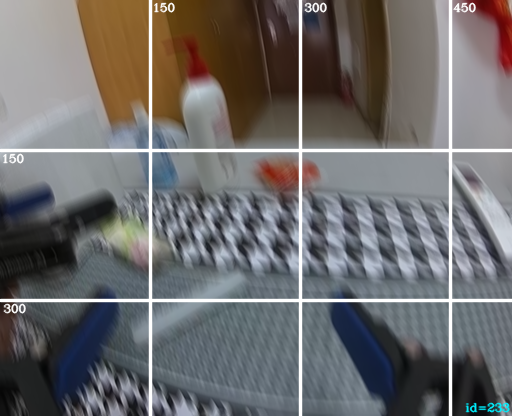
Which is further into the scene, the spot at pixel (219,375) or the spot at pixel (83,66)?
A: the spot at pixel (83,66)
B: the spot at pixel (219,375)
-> A
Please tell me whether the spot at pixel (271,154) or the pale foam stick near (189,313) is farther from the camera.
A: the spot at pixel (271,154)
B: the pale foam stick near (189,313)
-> A
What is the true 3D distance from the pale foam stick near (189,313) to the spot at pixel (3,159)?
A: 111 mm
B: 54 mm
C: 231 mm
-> C
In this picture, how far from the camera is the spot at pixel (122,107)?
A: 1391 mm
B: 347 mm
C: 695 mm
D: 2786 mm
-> A
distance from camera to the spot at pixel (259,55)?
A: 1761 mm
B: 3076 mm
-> B
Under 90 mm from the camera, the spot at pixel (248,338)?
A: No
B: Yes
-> A
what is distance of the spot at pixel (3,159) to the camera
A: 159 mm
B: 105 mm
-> A
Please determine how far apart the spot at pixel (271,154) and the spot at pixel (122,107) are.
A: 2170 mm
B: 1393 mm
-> B
